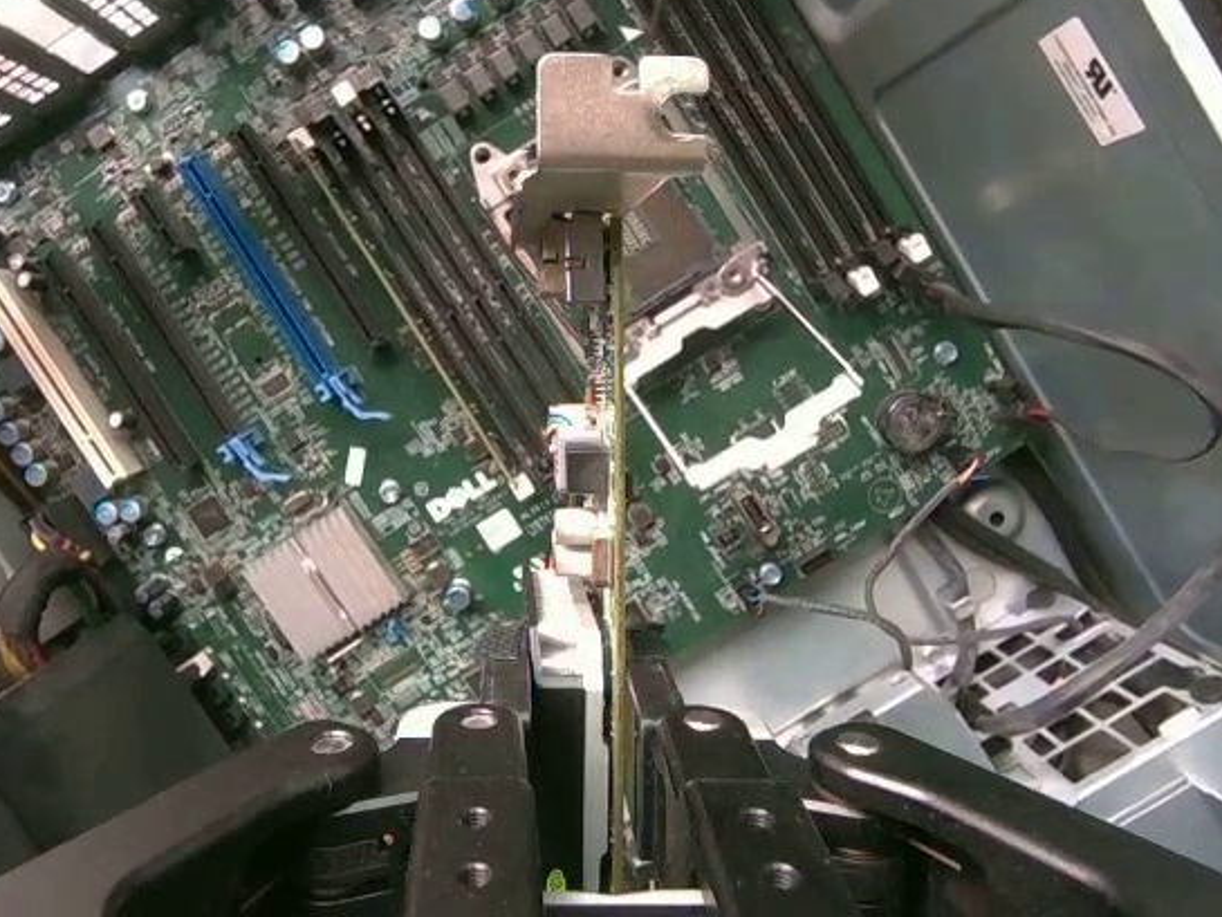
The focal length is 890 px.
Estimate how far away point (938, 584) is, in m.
0.338
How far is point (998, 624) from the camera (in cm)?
33.7
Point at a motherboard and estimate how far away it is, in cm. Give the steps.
Position in the image: (263, 335)
Endpoints: (84, 508), (851, 101)
Apparent span = sqrt((851 - 84)**2 + (508 - 101)**2) = 868 px
True span ~ 31.1 cm
Distance from the camera = focal length * true span / apparent span = 890 * 31.1 / 868 = 31.9 cm
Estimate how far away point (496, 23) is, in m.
0.307
